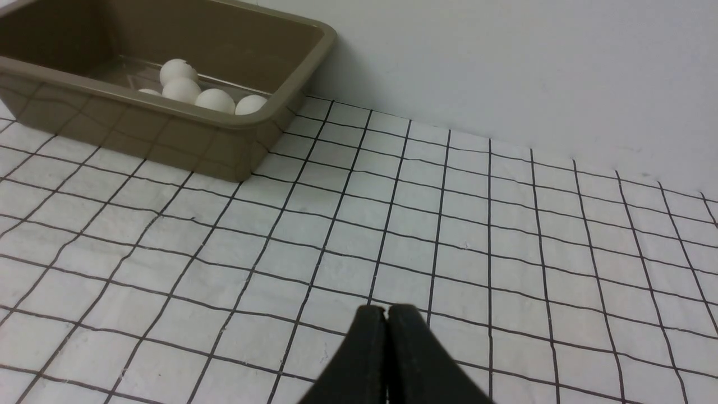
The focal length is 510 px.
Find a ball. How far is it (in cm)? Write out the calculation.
Position in the image: (175, 69)
Opposite edges: (160, 73), (194, 69)
Size in pixels = √((194 - 160)² + (73 - 69)²) = 34 px
Actual size ≈ 3.6 cm
Distance = focal length × actual size / size in pixels = 510 × 3.6 / 34 = 54.0 cm
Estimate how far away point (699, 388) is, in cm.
38.2
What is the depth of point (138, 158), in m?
0.488
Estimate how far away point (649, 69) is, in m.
0.505
